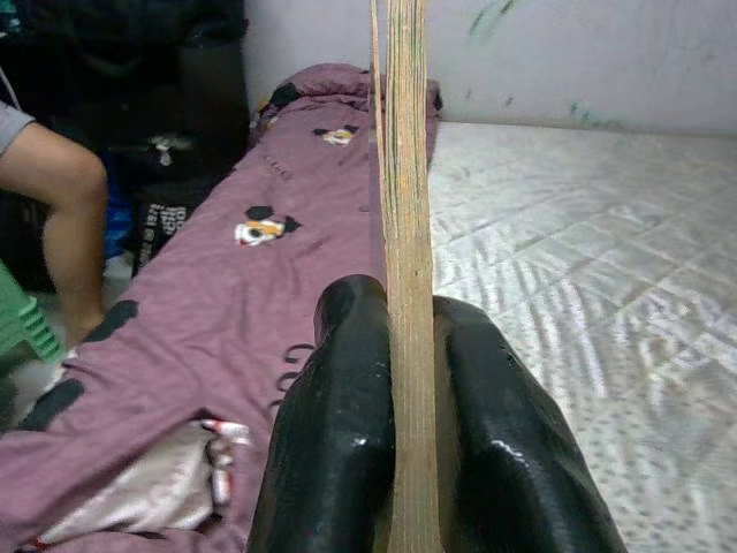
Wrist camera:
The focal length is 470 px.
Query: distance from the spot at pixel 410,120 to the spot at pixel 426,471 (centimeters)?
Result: approximately 5.9 cm
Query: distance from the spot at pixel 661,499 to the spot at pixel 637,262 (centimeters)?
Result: approximately 45.1 cm
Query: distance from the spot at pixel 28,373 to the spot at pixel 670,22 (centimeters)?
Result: approximately 181.8 cm
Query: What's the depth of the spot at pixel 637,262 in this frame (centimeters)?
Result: approximately 79.2 cm
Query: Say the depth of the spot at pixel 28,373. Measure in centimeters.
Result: approximately 107.6 cm
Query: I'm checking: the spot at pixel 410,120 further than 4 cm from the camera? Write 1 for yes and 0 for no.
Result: 1
